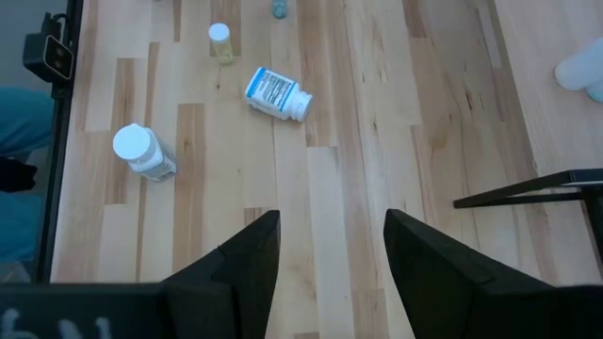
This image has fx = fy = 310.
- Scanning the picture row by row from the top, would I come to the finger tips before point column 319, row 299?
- Yes.
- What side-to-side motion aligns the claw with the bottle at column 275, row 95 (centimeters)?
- Should be 5.2 centimeters left.
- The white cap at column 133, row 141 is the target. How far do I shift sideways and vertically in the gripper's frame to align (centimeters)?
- The gripper should go 19.8 centimeters left and 2.9 centimeters down.
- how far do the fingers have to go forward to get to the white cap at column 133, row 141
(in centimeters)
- About 22.1 centimeters along the axis.
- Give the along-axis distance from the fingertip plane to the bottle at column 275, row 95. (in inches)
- About 12.4 inches, forward only.
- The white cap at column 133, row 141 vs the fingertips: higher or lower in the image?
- In the image, the white cap at column 133, row 141 appears higher than the fingertips.
